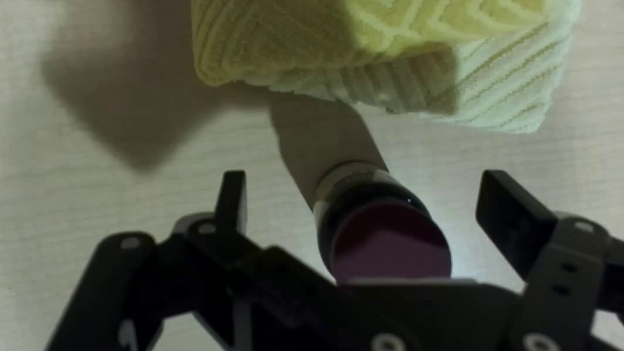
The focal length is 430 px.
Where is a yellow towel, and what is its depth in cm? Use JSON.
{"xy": [400, 22], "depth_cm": 17.4}
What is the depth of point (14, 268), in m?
0.247
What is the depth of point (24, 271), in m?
0.247
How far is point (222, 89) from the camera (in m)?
0.232
